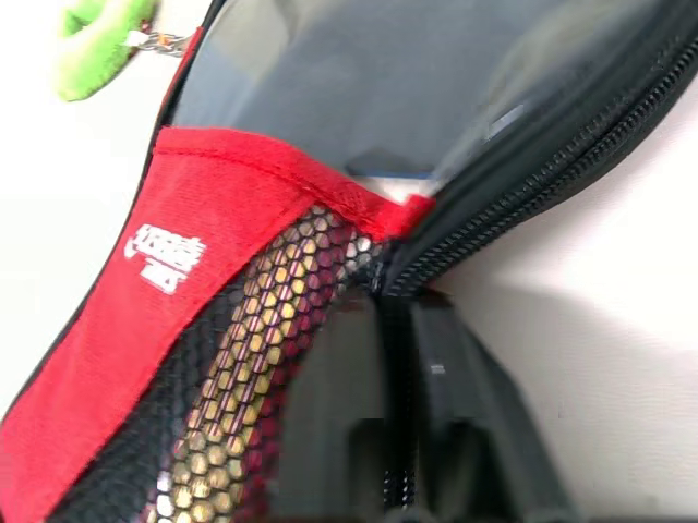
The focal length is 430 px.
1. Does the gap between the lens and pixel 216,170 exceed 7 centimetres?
yes
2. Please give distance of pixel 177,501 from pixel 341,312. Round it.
5 centimetres
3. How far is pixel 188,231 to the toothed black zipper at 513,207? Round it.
8 centimetres
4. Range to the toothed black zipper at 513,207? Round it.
8 centimetres
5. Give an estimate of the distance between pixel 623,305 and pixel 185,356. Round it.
9 centimetres
